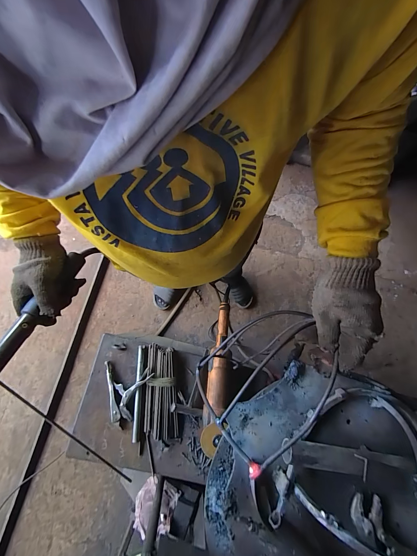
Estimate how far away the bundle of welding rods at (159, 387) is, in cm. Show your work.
Edges: (161, 346), (161, 441)
Actual span ~ 26.2 cm
Span in pixels = 441 - 346 = 95 px
Focal length ~ 250 px
Depth = focal length * actual span / span in pixels = 250 * 26.2 / 95 = 68.9 cm
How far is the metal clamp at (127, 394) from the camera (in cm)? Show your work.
Edges: (110, 362), (111, 421)
Actual span ~ 16.4 cm
Span in pixels = sqrt((111 - 110)**2 + (421 - 362)**2) = 59 px
Depth = focal length * actual span / span in pixels = 250 * 16.4 / 59 = 69.5 cm
